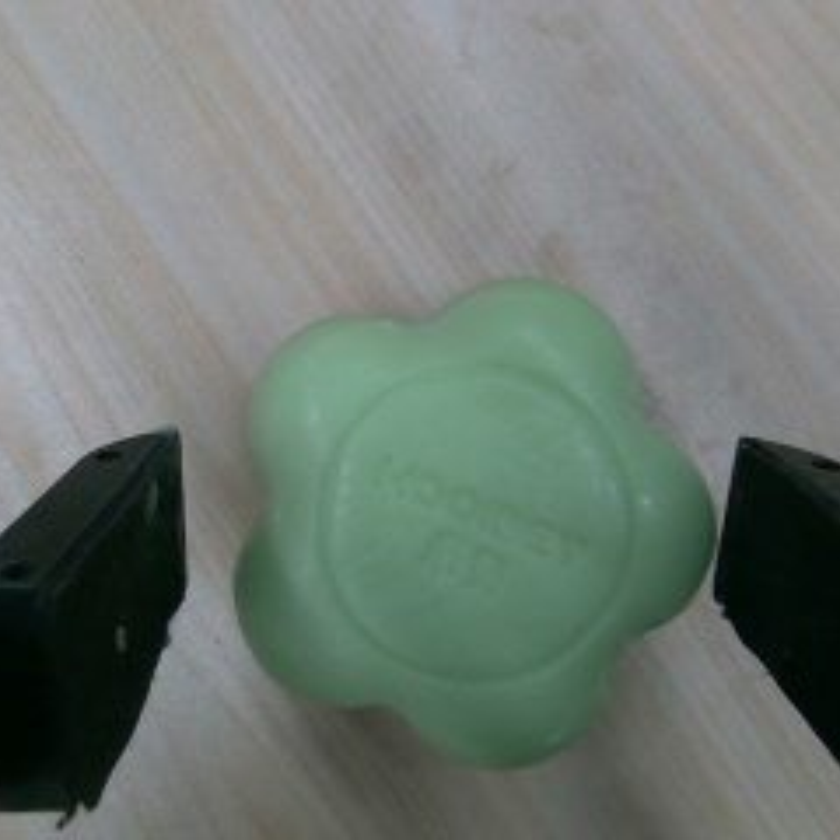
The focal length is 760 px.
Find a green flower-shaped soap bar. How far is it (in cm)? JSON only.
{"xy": [484, 537], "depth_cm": 9.3}
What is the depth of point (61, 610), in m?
0.06
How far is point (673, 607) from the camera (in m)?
0.10
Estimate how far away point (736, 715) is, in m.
0.13
